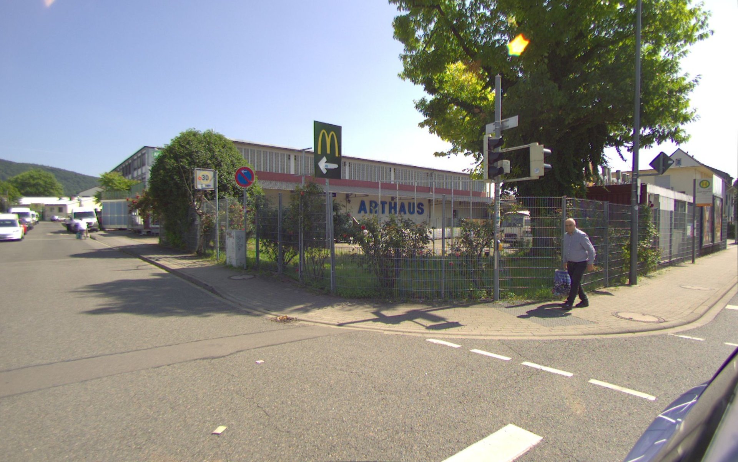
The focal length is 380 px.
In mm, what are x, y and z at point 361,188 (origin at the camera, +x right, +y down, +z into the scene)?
(-282, -3798, 39095)

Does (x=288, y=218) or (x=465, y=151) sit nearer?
(x=288, y=218)

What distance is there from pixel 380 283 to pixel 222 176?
11571 millimetres

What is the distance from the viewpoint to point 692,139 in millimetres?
12557

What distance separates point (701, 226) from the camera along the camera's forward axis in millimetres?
18047

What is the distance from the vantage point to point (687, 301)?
768 centimetres

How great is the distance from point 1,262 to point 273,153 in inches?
870

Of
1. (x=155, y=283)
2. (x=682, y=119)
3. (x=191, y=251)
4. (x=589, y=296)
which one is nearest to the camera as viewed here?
(x=589, y=296)

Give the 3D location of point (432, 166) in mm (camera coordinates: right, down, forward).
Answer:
(8492, -7106, 47190)

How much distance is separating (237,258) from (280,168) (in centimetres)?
2419

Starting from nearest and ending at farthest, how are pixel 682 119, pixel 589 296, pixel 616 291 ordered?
1. pixel 589 296
2. pixel 616 291
3. pixel 682 119

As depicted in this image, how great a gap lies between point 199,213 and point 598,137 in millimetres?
14647

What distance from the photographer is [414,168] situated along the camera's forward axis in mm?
45948

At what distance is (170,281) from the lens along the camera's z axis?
9.79m

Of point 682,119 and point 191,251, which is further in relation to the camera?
point 191,251

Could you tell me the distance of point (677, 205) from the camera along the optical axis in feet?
55.3

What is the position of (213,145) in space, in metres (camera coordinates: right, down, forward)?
(-6.98, -3.62, 17.67)

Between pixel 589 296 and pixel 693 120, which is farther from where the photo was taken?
pixel 693 120

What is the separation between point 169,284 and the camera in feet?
30.4

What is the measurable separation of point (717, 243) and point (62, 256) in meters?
31.9

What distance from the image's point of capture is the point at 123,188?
1772 inches

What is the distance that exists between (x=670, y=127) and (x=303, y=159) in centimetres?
1196

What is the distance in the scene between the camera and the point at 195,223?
1610cm
